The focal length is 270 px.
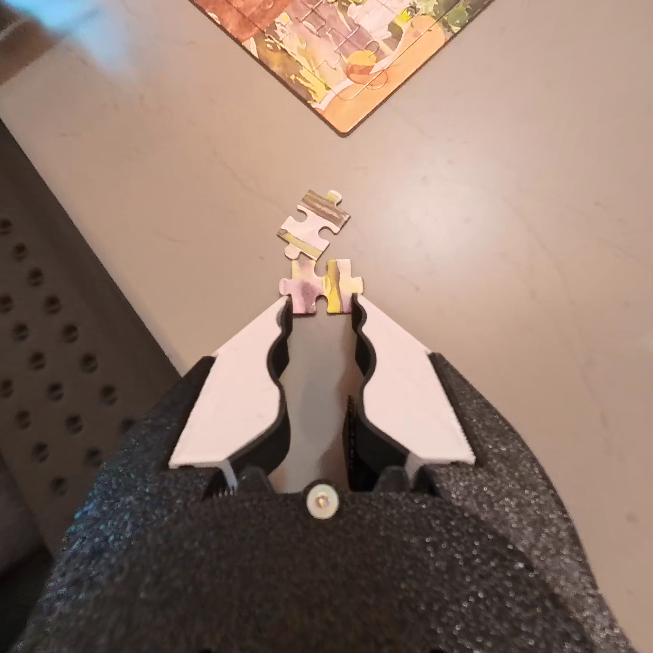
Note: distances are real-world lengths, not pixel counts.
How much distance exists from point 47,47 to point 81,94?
0.058m

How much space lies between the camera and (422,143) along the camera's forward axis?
0.162 meters

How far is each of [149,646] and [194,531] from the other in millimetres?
13

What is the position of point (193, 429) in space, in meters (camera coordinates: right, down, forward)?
(-0.034, 0.026, 0.069)

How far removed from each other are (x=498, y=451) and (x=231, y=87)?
0.248 m

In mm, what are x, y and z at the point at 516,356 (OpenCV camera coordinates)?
(97, 16, 141)

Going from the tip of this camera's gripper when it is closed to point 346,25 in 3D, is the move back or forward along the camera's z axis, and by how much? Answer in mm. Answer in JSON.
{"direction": "forward", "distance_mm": 26}

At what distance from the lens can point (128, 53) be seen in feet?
0.654

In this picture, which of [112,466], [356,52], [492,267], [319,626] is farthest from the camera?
[356,52]

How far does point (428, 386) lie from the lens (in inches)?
3.20

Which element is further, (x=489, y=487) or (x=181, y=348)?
(x=181, y=348)

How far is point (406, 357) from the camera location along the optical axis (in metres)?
0.092

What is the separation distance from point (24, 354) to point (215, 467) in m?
0.173

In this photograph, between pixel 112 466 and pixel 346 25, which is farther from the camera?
pixel 346 25

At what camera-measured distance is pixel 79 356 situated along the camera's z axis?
0.495 feet

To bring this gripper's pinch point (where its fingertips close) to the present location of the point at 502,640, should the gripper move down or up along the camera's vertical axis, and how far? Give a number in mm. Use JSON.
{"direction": "down", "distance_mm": 58}

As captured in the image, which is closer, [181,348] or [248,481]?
[248,481]

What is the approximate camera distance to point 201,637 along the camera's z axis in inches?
1.47

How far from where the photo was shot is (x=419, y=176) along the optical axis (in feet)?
0.524

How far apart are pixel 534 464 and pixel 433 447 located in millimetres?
22

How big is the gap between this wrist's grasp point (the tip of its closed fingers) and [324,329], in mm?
17

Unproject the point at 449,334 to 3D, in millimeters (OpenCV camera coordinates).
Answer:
(66, 4, 147)

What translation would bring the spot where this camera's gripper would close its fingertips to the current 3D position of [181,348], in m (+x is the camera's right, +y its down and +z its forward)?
(-0.086, 0.028, 0.013)

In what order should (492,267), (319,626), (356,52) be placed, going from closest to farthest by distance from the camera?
(319,626)
(492,267)
(356,52)

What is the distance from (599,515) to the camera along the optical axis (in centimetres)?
12.7

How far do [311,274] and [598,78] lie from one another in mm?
193

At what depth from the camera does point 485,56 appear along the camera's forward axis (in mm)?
163
